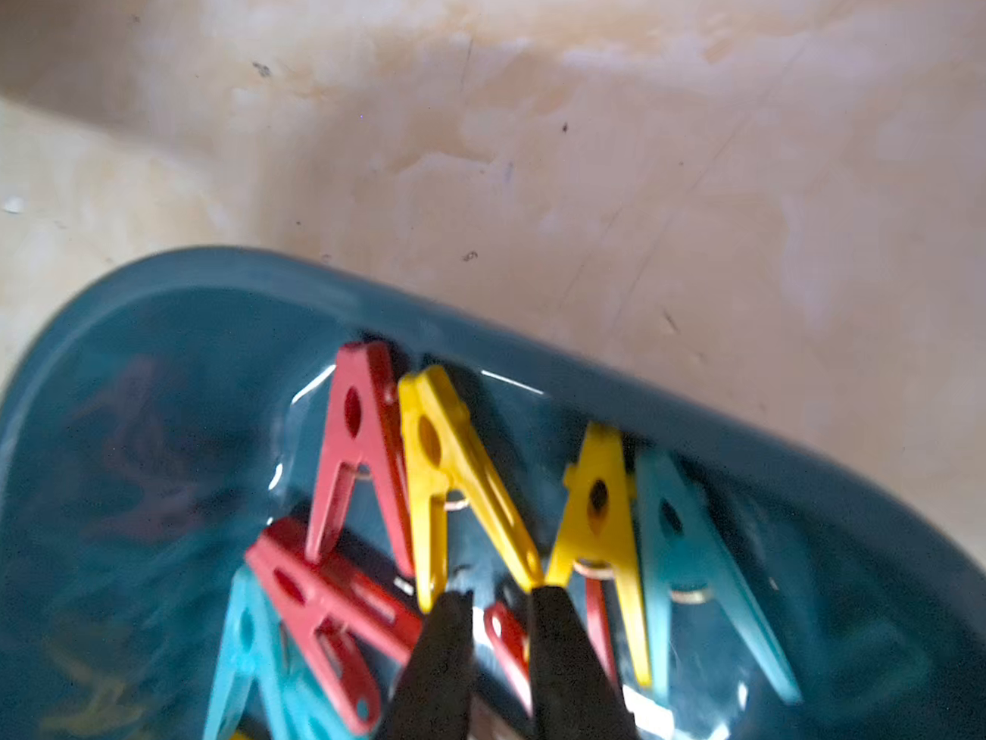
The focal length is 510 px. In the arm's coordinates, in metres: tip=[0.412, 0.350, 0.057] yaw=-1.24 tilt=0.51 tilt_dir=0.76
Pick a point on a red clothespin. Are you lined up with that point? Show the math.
Red clothespin: pixel (507, 651)
Spot straight below the gripper: (538, 569)
Gap right in the picture ≈ -0.009 m
Gap up in the picture ≈ -0.022 m
Picture right, in the arm's axes = (cos(yaw), sin(yaw)) = (cos(-1.24), sin(-1.24)) = (0.325, -0.946)
Picture up, in the arm's axes = (-sin(yaw), cos(yaw)) = (0.946, 0.325)
Move = gap right × picture right + gap up × picture up = -0.009 × (0.325, -0.946) + (-0.022) × (0.946, 0.325) = (-0.024, 0.001) m
Goal = tip + move = (0.412, 0.350) + (-0.024, 0.001) = (0.388, 0.351) m
Distance to move = √((-0.024)² + 0.001²) = 0.024 m
Lined up (within 0.02 m)? 0.024 ≥ 0.02, so no
